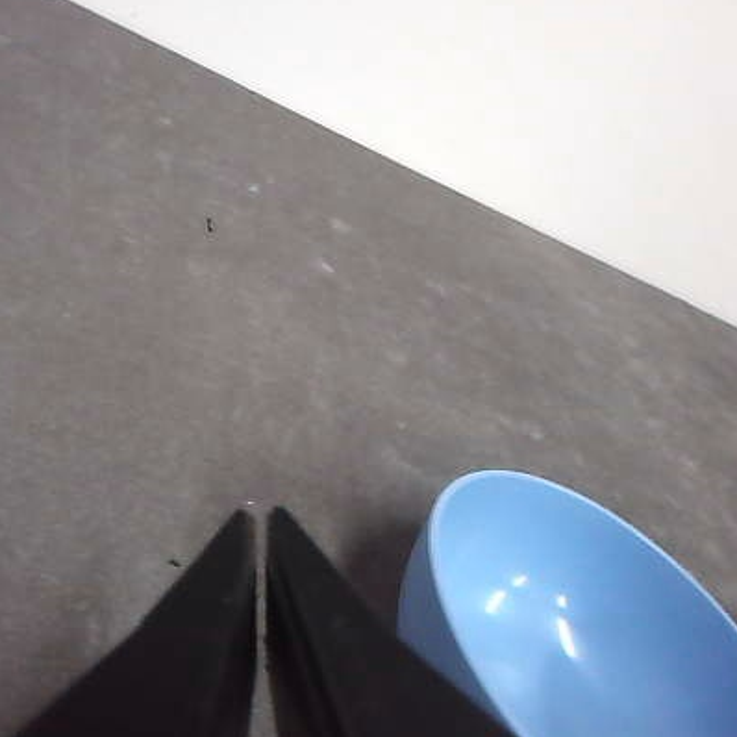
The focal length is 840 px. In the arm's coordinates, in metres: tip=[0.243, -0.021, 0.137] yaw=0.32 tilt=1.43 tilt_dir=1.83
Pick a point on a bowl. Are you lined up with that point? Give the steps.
Bowl: at (600, 630)
Spot straight below the gripper: below the image
Gap right in the image ≈ 0.179 m
Gap up in the image ≈ 0.123 m
Image right, in the arm's axes = (cos(yaw), sin(yaw)) = (cos(0.32), sin(0.32)) = (0.949, 0.315)
Image up, in the arm's axes = (-sin(yaw), cos(yaw)) = (-0.315, 0.949)
Move = gap right × image right + gap up × image up = 0.179 × (0.949, 0.315) + 0.123 × (-0.315, 0.949) = (0.131, 0.173) m
Target = tip + move = (0.243, -0.021) + (0.131, 0.173) = (0.374, 0.152) m
Distance to move = √(0.131² + 0.173²) = 0.217 m
Lined up (within 0.02 m)? 0.217 ≥ 0.02, so no
